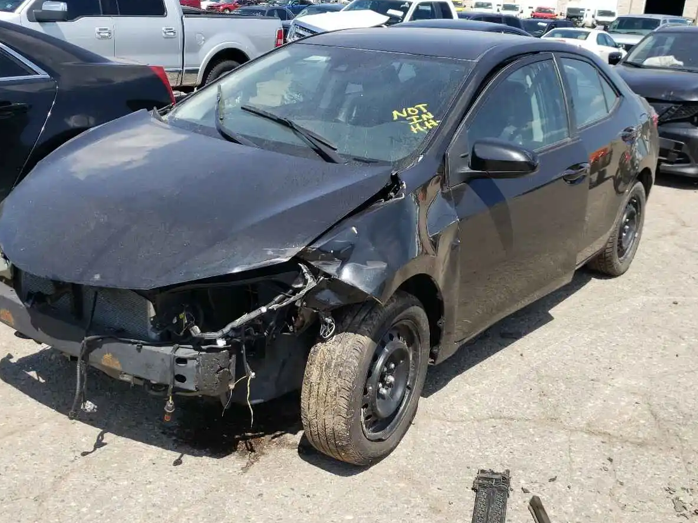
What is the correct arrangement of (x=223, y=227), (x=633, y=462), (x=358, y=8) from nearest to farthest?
(x=223, y=227), (x=633, y=462), (x=358, y=8)

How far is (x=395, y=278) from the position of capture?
3.06 meters

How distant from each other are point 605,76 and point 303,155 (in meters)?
2.78

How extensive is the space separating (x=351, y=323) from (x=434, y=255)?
51cm

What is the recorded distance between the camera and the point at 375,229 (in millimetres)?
3066

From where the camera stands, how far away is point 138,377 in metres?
2.93

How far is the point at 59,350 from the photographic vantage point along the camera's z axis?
318 centimetres

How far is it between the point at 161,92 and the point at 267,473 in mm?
3790

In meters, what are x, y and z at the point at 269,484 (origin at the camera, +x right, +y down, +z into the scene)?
(-0.32, 0.90, 3.19)

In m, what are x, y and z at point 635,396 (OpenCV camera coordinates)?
(1.52, 0.71, 4.14)

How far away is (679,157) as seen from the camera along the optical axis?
28.1ft

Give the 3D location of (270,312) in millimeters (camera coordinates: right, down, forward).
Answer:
(-292, 190, 2911)

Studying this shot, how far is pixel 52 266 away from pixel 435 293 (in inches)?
62.9

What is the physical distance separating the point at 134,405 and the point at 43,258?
971 millimetres

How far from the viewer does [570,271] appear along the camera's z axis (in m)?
4.66

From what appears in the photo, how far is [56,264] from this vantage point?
9.79 feet

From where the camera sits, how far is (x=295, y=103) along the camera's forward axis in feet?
13.2

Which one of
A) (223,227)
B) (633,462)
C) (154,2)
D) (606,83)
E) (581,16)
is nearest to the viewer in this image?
(223,227)

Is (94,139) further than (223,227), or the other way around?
(94,139)

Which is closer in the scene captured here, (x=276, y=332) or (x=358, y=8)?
(x=276, y=332)

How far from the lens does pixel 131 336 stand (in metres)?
3.04

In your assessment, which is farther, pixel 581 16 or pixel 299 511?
pixel 581 16

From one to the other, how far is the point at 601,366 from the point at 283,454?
2.04m
